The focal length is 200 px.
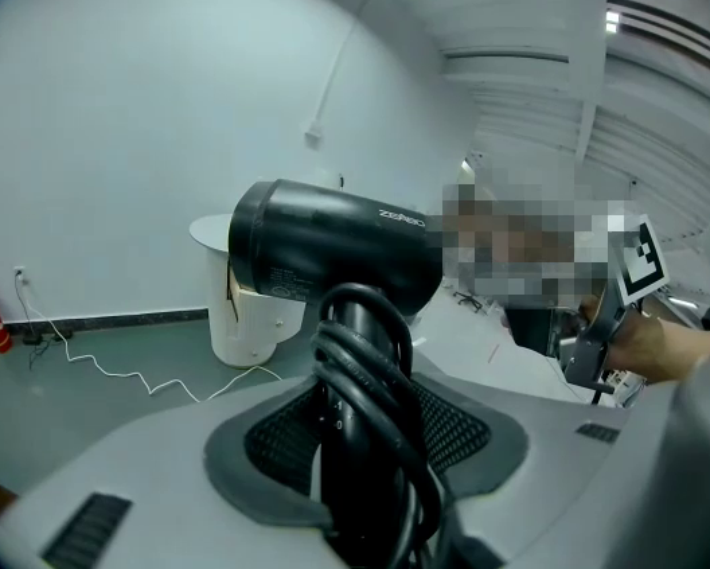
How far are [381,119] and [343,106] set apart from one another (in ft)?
1.11

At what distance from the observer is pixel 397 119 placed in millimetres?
1303

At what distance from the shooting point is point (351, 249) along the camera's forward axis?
113 mm

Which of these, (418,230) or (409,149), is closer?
(418,230)

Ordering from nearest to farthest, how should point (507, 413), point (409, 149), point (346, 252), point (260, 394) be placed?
point (507, 413), point (260, 394), point (346, 252), point (409, 149)

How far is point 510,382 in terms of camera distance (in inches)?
77.18

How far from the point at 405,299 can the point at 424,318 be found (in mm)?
2861

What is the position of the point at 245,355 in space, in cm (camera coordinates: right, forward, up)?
(-59.2, 100.0, -38.5)

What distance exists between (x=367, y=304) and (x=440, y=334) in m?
2.75

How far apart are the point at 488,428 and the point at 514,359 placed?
3470 mm

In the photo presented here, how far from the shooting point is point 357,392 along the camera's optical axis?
9.1 cm

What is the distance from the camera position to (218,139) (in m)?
0.78

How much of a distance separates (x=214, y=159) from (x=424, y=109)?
1687 millimetres

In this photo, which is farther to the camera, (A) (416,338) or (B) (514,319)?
(A) (416,338)

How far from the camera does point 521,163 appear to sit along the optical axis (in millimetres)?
2352

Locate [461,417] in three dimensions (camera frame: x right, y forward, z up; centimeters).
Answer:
(4.2, 6.7, -5.4)

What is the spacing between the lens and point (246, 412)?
0.220ft

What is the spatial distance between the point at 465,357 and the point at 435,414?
2641mm

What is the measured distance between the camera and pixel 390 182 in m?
1.61

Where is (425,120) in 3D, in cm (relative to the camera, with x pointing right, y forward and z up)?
(61.8, 145.2, 147.0)

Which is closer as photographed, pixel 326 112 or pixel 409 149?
pixel 326 112

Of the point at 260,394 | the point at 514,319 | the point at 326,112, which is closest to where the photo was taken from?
the point at 260,394

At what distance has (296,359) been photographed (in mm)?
1241
